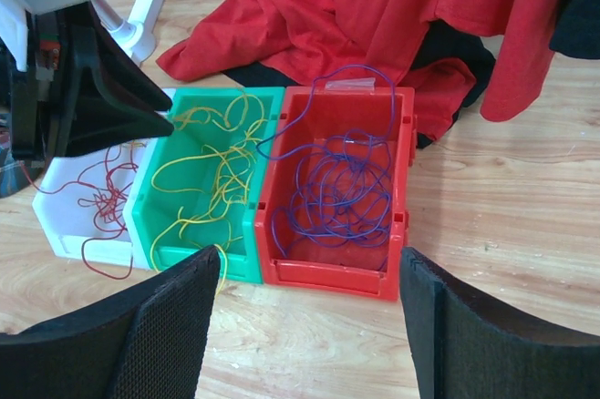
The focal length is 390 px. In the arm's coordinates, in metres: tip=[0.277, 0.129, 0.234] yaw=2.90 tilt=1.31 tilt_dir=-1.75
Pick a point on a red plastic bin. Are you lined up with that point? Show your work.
Red plastic bin: at (349, 269)
Going straight down, the gripper lands at: (372, 331)
Gap right in the image ≈ -0.013 m
Gap up in the image ≈ 0.045 m
Image right, in the arm's axes = (cos(yaw), sin(yaw)) = (cos(2.90), sin(2.90)) = (-0.971, 0.239)
Image up, in the arm's axes = (-sin(yaw), cos(yaw)) = (-0.239, -0.971)
Move = gap right × image right + gap up × image up = -0.013 × (-0.971, 0.239) + 0.045 × (-0.239, -0.971) = (0.002, -0.047) m
New position = tip + move = (0.277, 0.129) + (0.002, -0.047) = (0.279, 0.082) m
Distance to move = √(0.002² + (-0.047)²) = 0.047 m
Lined up (within 0.02 m)? 0.047 ≥ 0.02, so no
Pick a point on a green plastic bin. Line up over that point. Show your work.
Green plastic bin: at (188, 175)
Going straight down, the gripper lands at: (372, 331)
Gap right in the image ≈ -0.184 m
Gap up in the image ≈ 0.158 m
Image right, in the arm's axes = (cos(yaw), sin(yaw)) = (cos(2.90), sin(2.90)) = (-0.971, 0.239)
Image up, in the arm's axes = (-sin(yaw), cos(yaw)) = (-0.239, -0.971)
Move = gap right × image right + gap up × image up = -0.184 × (-0.971, 0.239) + 0.158 × (-0.239, -0.971) = (0.141, -0.197) m
New position = tip + move = (0.277, 0.129) + (0.141, -0.197) = (0.418, -0.068) m
Distance to move = √(0.141² + (-0.197)²) = 0.242 m
Lined up already (within 0.02 m)? 0.242 ≥ 0.02, so no
